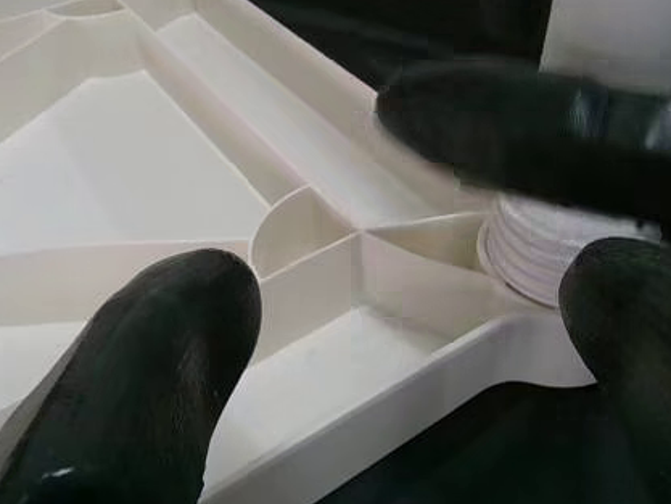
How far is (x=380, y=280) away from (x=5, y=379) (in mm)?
126

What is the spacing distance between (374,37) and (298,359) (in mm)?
204

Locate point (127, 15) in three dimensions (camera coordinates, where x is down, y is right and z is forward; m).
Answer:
(-0.125, -0.109, 0.351)

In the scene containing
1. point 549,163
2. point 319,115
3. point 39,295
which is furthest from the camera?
point 319,115

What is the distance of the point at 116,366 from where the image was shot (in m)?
0.07

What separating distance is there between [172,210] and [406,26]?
0.550 feet

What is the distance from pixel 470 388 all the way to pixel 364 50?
20.7 cm

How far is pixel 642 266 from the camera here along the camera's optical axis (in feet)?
0.27

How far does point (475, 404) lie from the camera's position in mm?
202

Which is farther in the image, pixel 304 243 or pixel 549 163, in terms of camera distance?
pixel 304 243

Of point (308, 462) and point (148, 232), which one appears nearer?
point (308, 462)

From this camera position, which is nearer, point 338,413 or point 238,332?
point 238,332

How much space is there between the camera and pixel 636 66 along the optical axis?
132 mm

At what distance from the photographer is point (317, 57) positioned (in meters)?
0.30

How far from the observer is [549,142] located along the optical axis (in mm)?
130

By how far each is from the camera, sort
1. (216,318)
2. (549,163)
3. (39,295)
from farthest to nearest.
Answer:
(39,295)
(549,163)
(216,318)

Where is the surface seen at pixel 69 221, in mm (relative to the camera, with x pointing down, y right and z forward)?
(-12, -109, 276)

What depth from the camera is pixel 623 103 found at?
124mm

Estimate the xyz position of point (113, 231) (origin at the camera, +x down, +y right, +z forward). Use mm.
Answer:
(-8, -89, 270)

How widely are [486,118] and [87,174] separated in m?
0.21

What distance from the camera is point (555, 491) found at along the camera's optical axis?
17.6cm

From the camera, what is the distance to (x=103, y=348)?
7.0 centimetres

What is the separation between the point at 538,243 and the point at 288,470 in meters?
0.09
